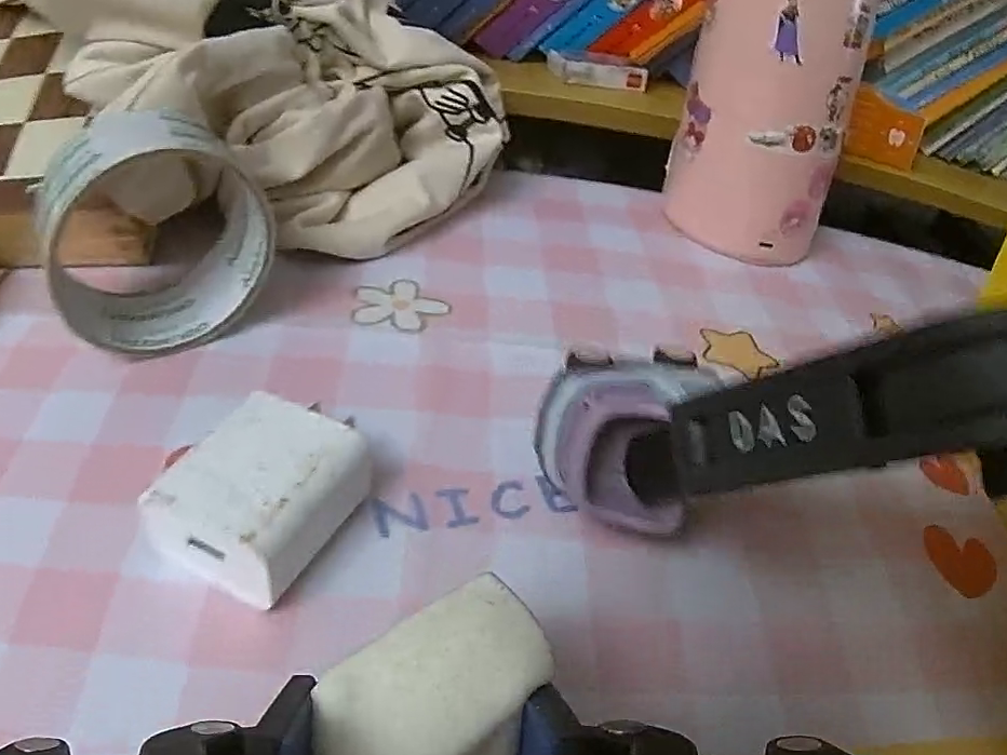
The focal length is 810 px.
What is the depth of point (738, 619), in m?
0.22
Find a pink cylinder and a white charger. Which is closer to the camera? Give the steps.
Pink cylinder: at (786, 31), depth ≈ 29.3 cm
White charger: at (245, 509), depth ≈ 20.2 cm
Comparison: 20.2 < 29.3
Answer: white charger
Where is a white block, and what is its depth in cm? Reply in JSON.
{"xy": [419, 714], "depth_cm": 13.1}
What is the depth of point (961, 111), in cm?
43.8
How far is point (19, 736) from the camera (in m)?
0.18
